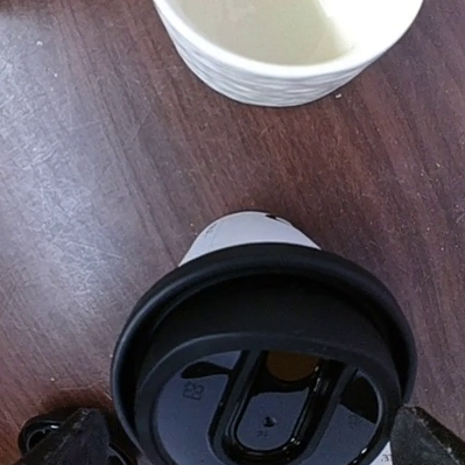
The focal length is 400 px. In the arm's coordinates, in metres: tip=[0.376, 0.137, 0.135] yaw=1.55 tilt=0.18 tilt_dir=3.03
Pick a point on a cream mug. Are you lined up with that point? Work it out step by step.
Cream mug: at (275, 27)
Going straight down, the gripper lands at: (249, 430)
Gap right in the picture ≈ 0.017 m
Gap up in the picture ≈ 0.126 m
Picture right, in the arm's axes = (cos(yaw), sin(yaw)) = (cos(1.55), sin(1.55)) = (0.021, 1.000)
Picture up, in the arm's axes = (-sin(yaw), cos(yaw)) = (-1.000, 0.021)
Move = gap right × picture right + gap up × picture up = 0.017 × (0.021, 1.000) + 0.126 × (-1.000, 0.021) = (-0.126, 0.020) m
New position = tip + move = (0.376, 0.137) + (-0.126, 0.020) = (0.250, 0.157) m
Length of the move = √((-0.126)² + 0.020²) = 0.128 m
Lined up (within 0.02 m)? 0.128 ≥ 0.02, so no
